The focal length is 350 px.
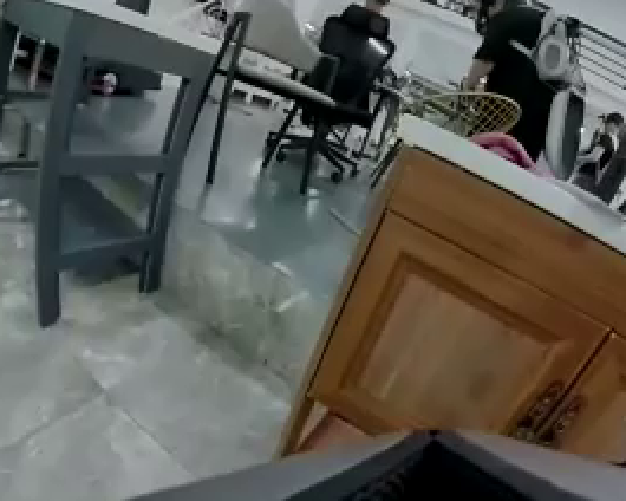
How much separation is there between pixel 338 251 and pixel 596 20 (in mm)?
6477

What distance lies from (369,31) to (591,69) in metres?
4.756

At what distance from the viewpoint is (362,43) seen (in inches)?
87.23

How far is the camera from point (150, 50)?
0.766 metres

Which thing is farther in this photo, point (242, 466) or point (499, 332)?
point (242, 466)

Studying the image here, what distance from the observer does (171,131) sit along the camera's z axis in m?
0.965

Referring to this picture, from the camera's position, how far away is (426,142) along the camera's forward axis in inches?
13.10

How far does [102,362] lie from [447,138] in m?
0.953

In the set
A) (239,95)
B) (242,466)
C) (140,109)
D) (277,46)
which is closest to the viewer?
(242,466)

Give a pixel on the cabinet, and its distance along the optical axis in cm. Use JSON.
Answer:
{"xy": [466, 301], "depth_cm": 34.6}

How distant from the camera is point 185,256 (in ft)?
3.688

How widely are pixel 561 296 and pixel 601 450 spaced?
0.207 m

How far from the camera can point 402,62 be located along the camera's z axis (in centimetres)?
595.7

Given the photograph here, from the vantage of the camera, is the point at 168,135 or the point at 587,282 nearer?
the point at 587,282

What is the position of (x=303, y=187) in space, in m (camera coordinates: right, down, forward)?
(-0.048, -0.286, 1.658)

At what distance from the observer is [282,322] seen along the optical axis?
0.982 m

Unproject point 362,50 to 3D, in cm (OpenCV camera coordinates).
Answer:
(27.1, -134.6, 222.7)

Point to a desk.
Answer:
(90, 64)

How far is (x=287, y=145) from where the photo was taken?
7.256ft
